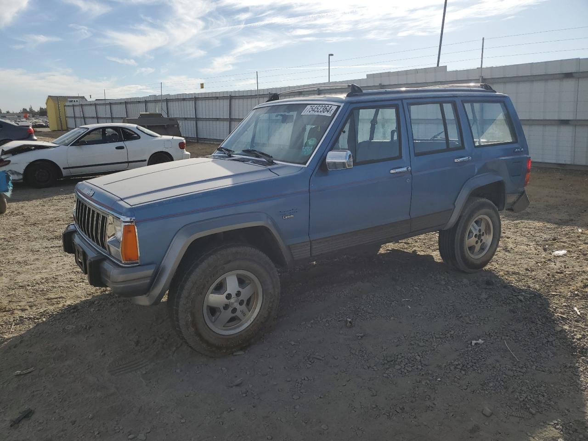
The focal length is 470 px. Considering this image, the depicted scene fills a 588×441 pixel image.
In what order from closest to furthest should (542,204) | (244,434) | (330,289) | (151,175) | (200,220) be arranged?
(244,434) → (200,220) → (151,175) → (330,289) → (542,204)

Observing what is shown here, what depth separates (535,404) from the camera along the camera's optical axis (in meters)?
3.03

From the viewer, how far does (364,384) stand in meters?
3.26

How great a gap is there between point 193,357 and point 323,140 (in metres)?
2.05

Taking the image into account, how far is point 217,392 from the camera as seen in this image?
322cm

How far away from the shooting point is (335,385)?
3.25 metres

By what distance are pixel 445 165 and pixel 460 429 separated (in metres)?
2.70

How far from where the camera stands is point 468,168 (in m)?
4.92

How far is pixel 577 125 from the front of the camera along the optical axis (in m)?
11.4

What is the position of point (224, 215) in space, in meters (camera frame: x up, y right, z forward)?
(0.04, -0.52, 3.47)

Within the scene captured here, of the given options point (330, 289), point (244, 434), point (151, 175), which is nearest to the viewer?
point (244, 434)

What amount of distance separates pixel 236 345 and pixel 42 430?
1381 millimetres

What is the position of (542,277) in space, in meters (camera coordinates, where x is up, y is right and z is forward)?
(-0.62, 2.73, 5.12)

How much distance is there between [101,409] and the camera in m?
3.06

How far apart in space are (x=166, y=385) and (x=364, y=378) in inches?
55.6

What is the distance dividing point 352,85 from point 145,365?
294 centimetres

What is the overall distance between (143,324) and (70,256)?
239 cm

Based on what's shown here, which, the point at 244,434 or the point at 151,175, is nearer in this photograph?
the point at 244,434

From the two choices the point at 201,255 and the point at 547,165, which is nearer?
the point at 201,255

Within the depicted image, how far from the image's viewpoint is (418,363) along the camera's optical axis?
11.5ft

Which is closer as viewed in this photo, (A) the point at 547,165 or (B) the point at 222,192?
(B) the point at 222,192

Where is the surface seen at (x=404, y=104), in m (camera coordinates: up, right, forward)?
(1.13, 1.08, 4.55)

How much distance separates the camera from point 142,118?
66.5 feet
